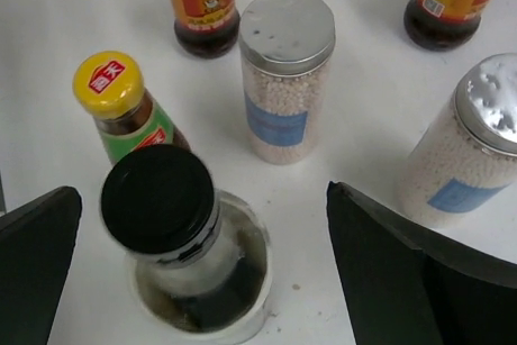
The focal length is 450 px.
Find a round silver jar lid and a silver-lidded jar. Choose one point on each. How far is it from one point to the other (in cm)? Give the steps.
Round silver jar lid: pixel (287, 38), depth ≈ 25.8 cm
Silver-lidded jar: pixel (509, 114), depth ≈ 22.3 cm
Gap across the image ≈ 11.7 cm
Depth gap = 25.8 - 22.3 = 3.5 cm
Total distance = √(gap across the image² + depth gap²) = √(11.7² + 3.5²) = 12.2 cm
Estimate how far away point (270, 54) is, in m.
0.254
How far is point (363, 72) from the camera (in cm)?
41.3
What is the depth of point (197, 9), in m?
0.377
